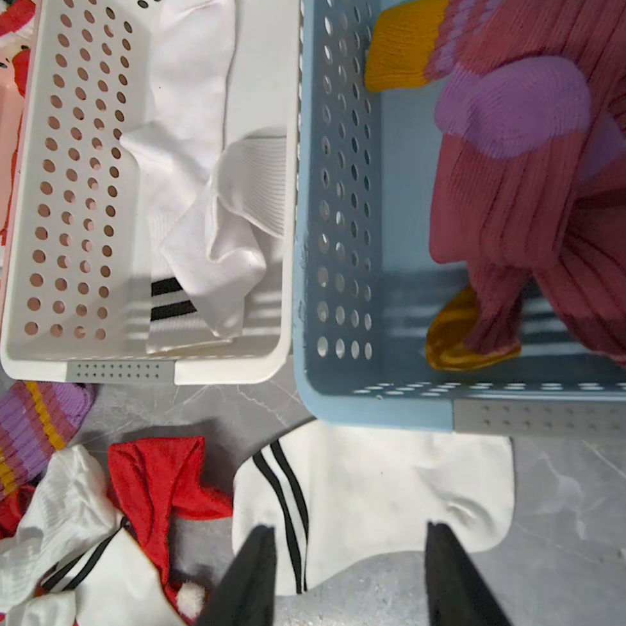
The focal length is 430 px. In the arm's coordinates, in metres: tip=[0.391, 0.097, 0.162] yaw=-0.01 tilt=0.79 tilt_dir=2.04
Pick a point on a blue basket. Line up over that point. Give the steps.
Blue basket: at (368, 401)
Spot straight below the gripper: (459, 465)
Error right in the image: about -0.019 m
Error up in the image: about 0.030 m
Image right, in the arm's axes = (cos(yaw), sin(yaw)) = (cos(-0.01), sin(-0.01)) = (1.000, -0.010)
Image up, in the arm's axes = (-sin(yaw), cos(yaw)) = (0.010, 1.000)
Move = error right * image right + error up * image up = -0.019 * (1.000, -0.010) + 0.030 * (0.010, 1.000) = (-0.019, 0.030) m
Goal = tip + move = (0.391, 0.097) + (-0.019, 0.030) = (0.372, 0.127) m
Distance to move = sqrt((-0.019)^2 + 0.030^2) = 0.036 m
Already lined up (within 0.02 m)? 0.036 >= 0.02, so no
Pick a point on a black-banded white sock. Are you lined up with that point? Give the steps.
Black-banded white sock: at (374, 493)
Spot straight below the gripper: (459, 465)
Error right in the image: about -0.048 m
Error up in the image: about -0.017 m
Image right, in the arm's axes = (cos(yaw), sin(yaw)) = (cos(-0.01), sin(-0.01)) = (1.000, -0.010)
Image up, in the arm's axes = (-sin(yaw), cos(yaw)) = (0.010, 1.000)
Move = error right * image right + error up * image up = -0.048 * (1.000, -0.010) + (-0.017) * (0.010, 1.000) = (-0.048, -0.017) m
Goal = tip + move = (0.391, 0.097) + (-0.048, -0.017) = (0.343, 0.080) m
Distance to move = sqrt((-0.048)^2 + (-0.017)^2) = 0.051 m
Lined up (within 0.02 m)? 0.051 >= 0.02, so no
